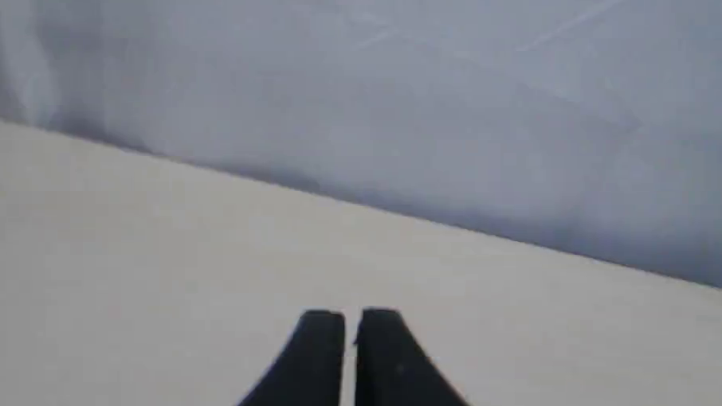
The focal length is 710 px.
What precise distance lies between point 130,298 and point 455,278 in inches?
11.46

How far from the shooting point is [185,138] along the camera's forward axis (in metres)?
0.829

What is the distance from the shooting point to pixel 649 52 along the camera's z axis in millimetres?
666

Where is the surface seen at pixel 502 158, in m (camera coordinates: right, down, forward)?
(0.147, -0.047, 0.747)

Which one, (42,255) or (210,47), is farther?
(210,47)

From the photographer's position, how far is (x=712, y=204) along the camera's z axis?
717mm

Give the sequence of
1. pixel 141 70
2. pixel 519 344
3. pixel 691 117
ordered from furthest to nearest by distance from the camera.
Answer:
pixel 141 70
pixel 691 117
pixel 519 344

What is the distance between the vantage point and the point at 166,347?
53.0cm

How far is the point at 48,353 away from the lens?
1.665 feet

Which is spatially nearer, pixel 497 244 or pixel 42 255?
pixel 42 255

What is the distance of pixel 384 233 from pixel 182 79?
0.289 metres

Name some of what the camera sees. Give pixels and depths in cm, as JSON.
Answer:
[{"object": "grey-white drape", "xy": [465, 96], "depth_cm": 72.6}]

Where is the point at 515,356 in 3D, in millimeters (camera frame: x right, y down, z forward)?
(124, 123, 577)

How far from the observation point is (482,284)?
26.12 inches

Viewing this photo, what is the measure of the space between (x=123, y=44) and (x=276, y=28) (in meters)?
0.184

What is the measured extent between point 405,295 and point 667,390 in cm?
21.9

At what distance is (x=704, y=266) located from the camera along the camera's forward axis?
29.35 inches

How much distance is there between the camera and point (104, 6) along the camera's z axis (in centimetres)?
77.5
